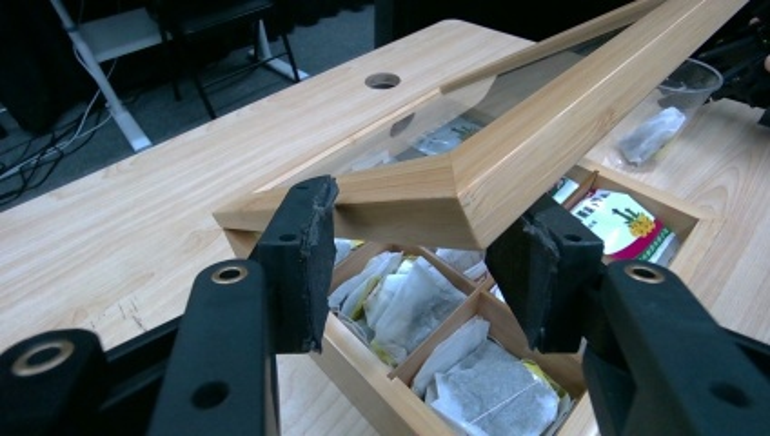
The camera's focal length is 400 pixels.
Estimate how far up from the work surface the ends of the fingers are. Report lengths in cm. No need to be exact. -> 18 centimetres
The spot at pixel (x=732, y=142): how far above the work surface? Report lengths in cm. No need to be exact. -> 0 centimetres
